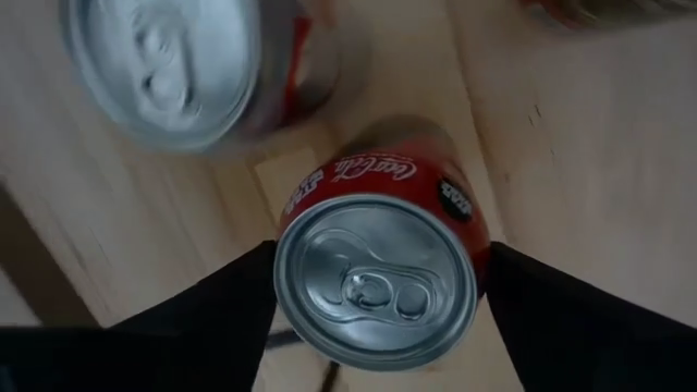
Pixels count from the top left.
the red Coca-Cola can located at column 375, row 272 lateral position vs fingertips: 0.4 cm to the left
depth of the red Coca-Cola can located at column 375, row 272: 9.0 cm
